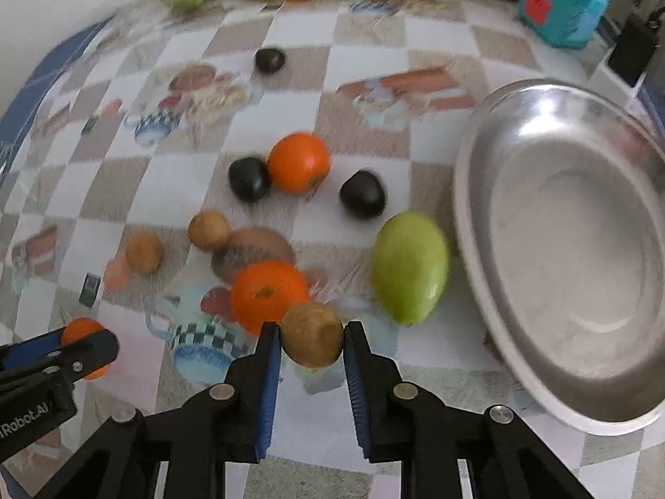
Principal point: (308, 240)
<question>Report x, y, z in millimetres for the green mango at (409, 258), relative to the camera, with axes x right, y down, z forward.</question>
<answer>(45, 4, 136)</answer>
